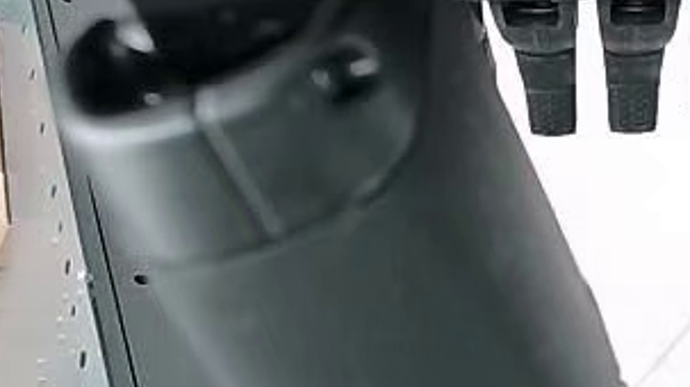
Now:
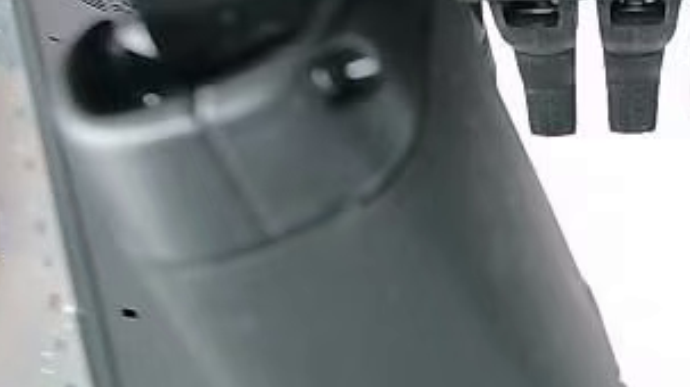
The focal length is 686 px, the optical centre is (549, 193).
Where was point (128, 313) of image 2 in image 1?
[140, 279]
